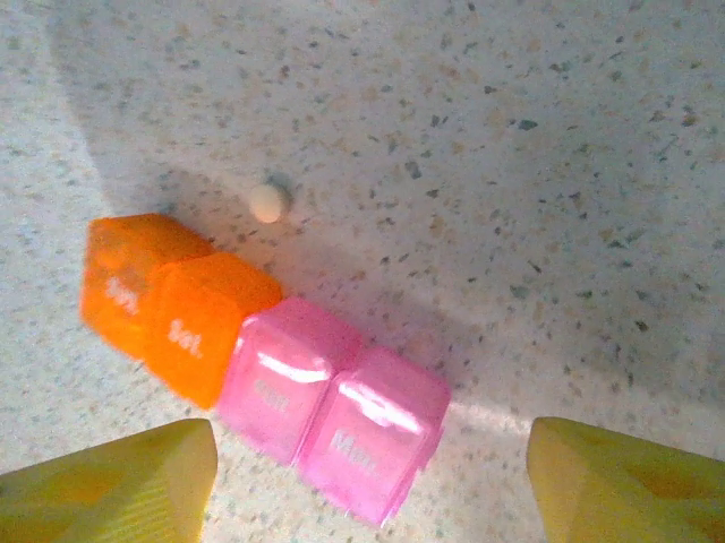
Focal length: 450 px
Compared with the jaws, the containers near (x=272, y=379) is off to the left.
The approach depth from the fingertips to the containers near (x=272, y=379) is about 1 inch.
